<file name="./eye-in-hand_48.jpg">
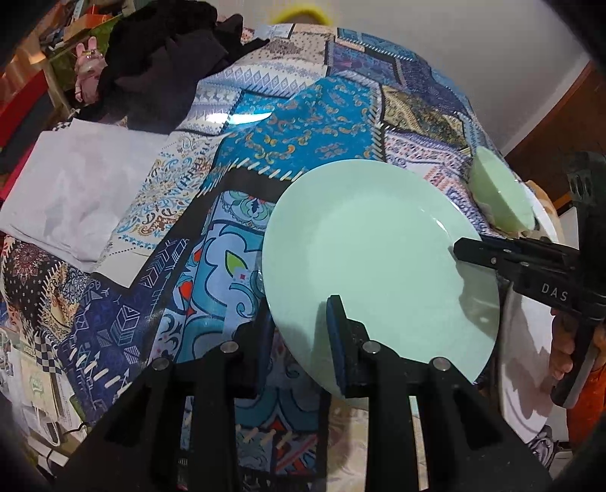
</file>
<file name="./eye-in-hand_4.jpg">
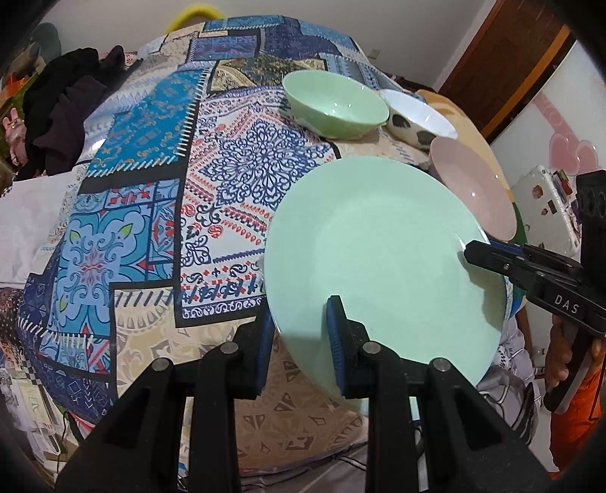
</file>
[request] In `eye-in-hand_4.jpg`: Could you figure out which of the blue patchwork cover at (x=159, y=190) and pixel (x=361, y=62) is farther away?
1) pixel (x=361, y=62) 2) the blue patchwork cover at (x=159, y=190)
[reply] 1
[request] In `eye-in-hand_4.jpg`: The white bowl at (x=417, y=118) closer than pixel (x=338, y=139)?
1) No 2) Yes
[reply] 1
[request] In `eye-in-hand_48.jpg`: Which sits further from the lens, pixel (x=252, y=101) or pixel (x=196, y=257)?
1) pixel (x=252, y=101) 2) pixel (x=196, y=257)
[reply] 1
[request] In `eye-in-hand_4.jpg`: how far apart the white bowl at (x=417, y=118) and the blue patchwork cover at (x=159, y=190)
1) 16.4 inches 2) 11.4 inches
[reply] 1
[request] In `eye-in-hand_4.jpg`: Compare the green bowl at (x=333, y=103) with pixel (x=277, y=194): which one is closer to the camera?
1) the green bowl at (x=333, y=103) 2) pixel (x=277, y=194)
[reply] 2
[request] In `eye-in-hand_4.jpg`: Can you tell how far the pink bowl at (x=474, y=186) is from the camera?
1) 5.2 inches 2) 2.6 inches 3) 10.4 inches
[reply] 3
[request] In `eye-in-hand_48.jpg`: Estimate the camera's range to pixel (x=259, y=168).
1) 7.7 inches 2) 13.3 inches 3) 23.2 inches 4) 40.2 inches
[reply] 1
